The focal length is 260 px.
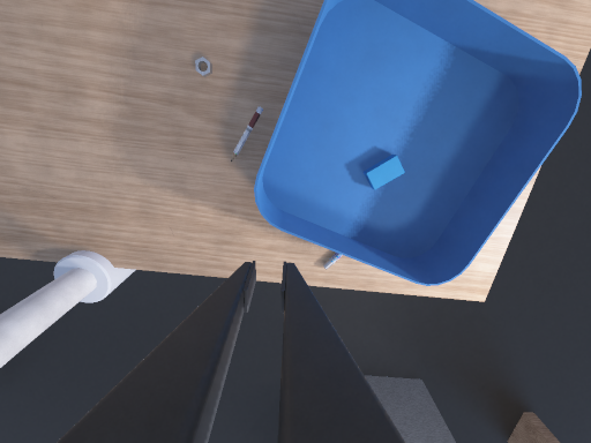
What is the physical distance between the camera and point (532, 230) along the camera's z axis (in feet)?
4.569

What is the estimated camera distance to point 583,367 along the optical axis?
172.3cm

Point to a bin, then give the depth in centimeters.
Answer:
(425, 111), 37.3 centimeters

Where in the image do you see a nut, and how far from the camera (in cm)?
(199, 67), 34.5 cm

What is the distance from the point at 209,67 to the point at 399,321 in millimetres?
1636

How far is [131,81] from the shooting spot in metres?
0.354

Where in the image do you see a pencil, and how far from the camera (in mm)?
(247, 132), 372 mm

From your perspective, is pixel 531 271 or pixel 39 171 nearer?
pixel 39 171

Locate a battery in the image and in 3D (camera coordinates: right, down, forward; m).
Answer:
(331, 261), at (0.061, 0.067, 0.439)

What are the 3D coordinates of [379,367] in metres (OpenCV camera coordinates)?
(0.538, 0.938, 1.677)

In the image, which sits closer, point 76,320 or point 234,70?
point 234,70

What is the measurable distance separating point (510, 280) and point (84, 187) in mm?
1938

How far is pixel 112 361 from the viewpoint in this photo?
160.5cm

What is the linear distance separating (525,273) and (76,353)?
2677mm

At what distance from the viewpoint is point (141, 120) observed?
0.370 metres

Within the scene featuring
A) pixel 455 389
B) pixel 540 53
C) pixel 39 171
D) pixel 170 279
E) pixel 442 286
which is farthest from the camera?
pixel 455 389

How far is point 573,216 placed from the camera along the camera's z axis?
1373 mm

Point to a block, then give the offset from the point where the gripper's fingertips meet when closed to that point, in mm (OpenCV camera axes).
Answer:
(383, 172), offset (142, -96, 255)

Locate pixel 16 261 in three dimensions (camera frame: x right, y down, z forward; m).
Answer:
(-1.466, 0.209, 1.373)

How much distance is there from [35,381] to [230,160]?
2.263m

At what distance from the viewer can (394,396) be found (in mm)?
1575

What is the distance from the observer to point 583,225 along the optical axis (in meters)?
1.392
